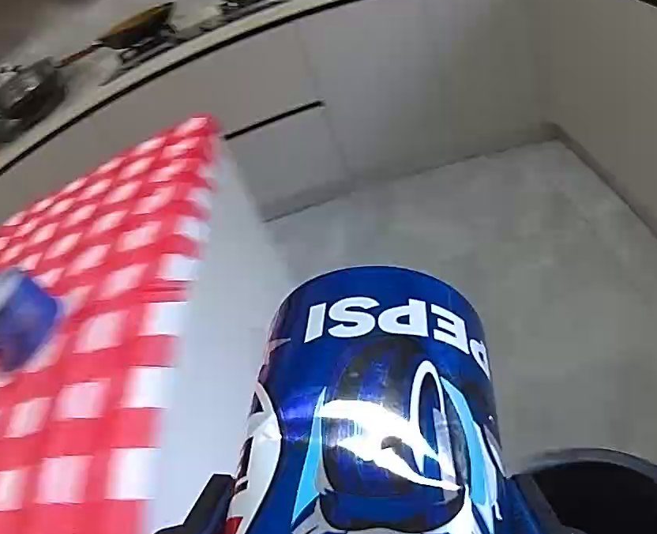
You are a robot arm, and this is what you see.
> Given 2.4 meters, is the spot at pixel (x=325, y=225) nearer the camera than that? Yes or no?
Yes
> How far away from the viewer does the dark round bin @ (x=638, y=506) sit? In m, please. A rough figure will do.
0.32 meters
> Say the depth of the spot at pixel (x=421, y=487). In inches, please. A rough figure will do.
3 inches
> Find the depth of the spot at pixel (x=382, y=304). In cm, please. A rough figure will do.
11 centimeters
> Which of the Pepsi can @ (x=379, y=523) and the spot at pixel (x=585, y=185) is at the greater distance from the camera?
The spot at pixel (x=585, y=185)
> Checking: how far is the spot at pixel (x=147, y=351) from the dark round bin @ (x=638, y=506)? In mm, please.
408 millimeters
